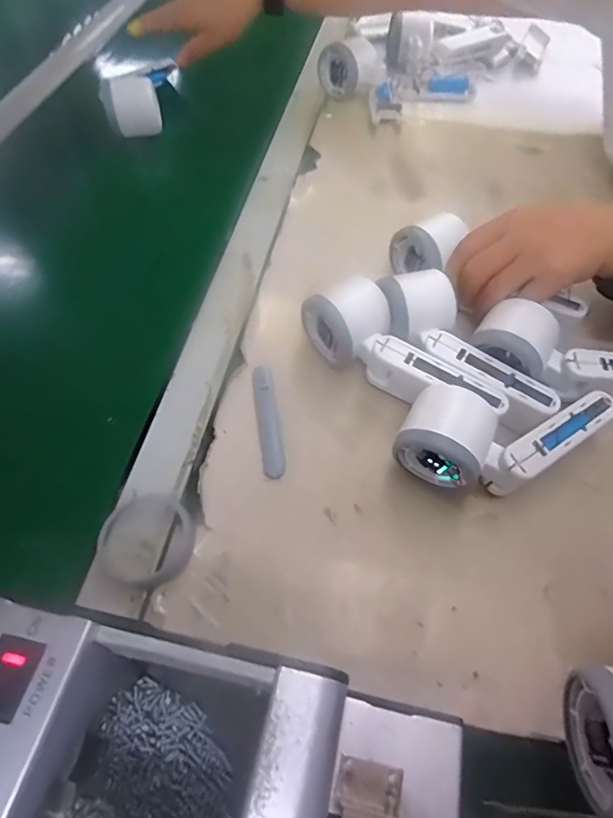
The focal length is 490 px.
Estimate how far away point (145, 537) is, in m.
0.301
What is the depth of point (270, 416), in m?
0.362
